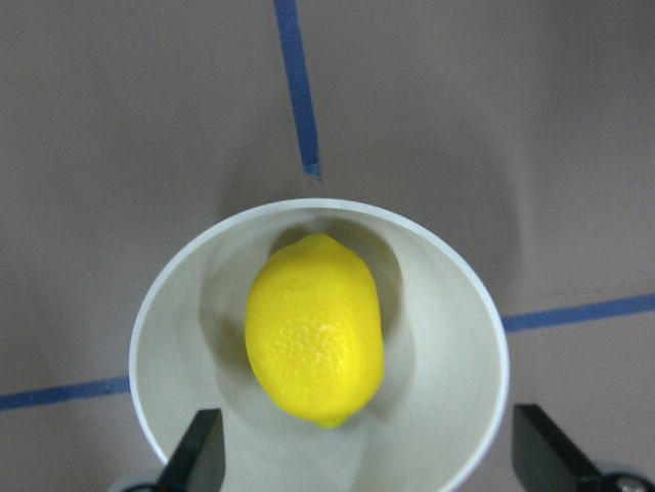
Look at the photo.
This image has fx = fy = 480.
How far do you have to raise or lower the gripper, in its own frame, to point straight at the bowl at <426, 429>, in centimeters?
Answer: down by 4
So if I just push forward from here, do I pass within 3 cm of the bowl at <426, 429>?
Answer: nope
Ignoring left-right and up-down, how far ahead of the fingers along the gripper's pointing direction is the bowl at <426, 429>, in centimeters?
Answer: 6
